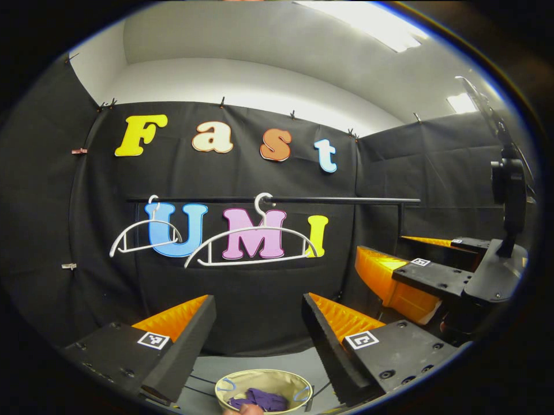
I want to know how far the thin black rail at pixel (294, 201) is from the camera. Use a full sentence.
The thin black rail at pixel (294, 201) has a depth from the camera of 44.1 centimetres.
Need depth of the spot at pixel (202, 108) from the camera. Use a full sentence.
The distance between the lens and the spot at pixel (202, 108) is 91.2 centimetres.
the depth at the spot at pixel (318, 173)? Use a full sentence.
The spot at pixel (318, 173) lies at roughly 114.5 centimetres from the camera.
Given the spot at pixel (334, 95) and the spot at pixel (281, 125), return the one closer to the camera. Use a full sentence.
When the spot at pixel (334, 95) and the spot at pixel (281, 125) are compared by distance to the camera, the closer is the spot at pixel (281, 125).
